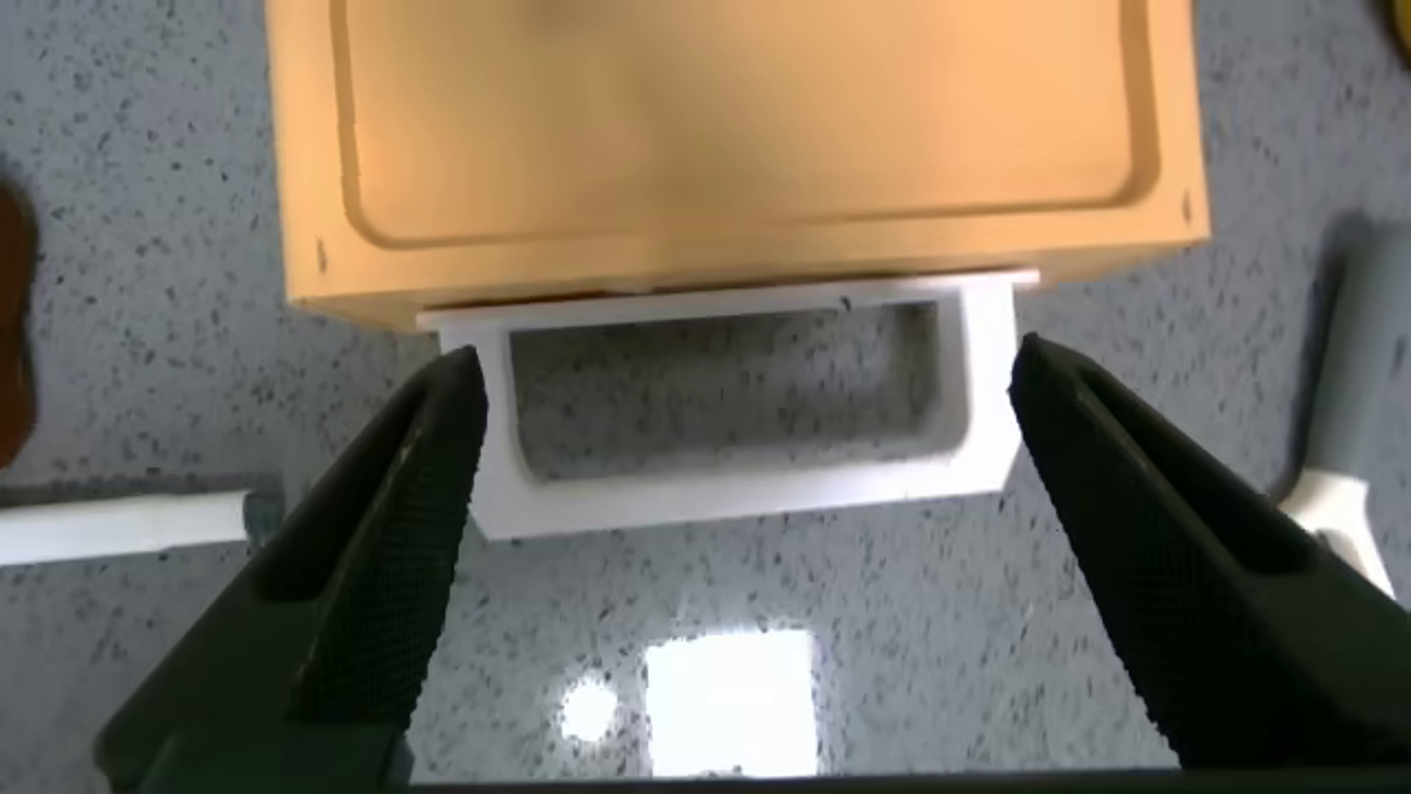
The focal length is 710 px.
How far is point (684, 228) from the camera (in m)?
0.14
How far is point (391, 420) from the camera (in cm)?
9.6
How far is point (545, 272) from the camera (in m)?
0.14
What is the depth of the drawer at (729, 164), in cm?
14.7
